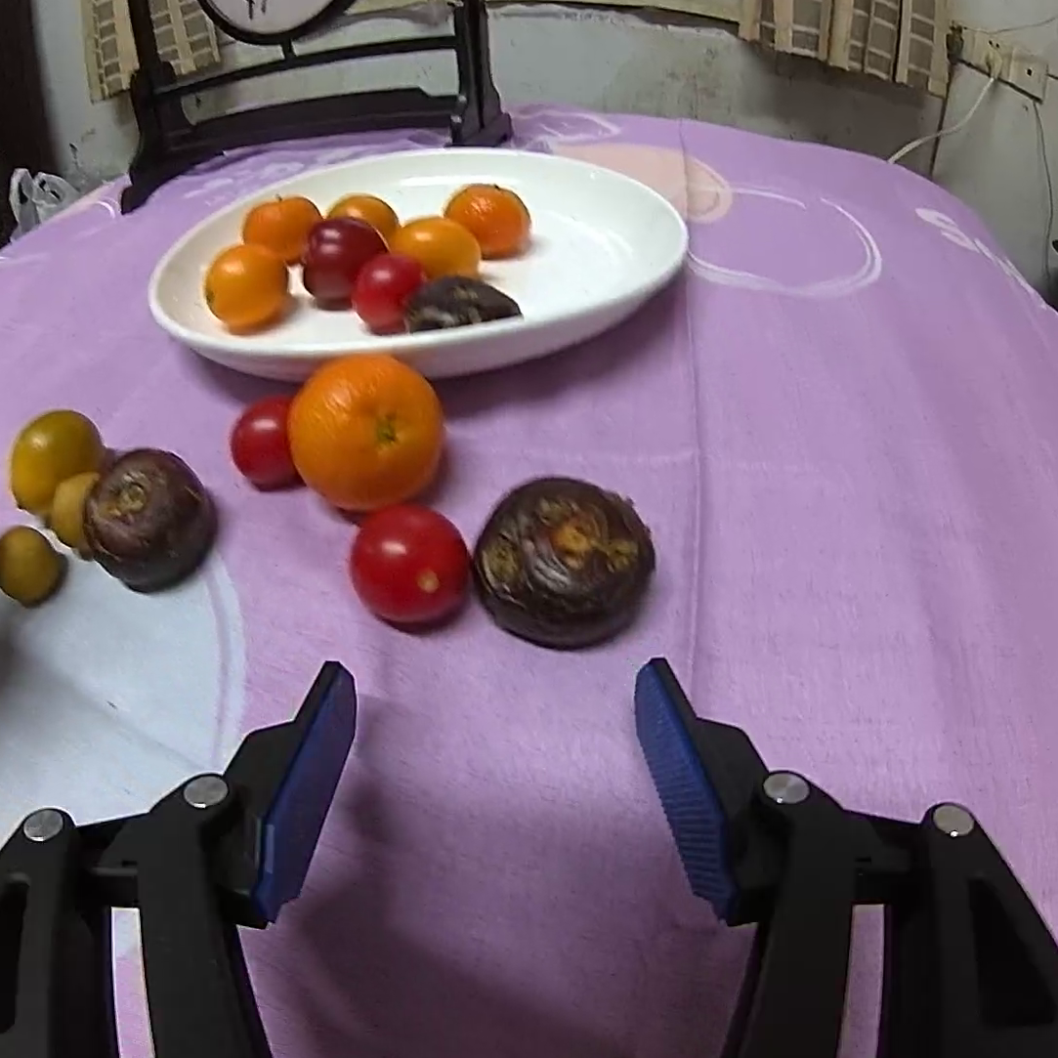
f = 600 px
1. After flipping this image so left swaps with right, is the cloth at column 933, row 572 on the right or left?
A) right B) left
B
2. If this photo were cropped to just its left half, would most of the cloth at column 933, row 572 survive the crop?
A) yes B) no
B
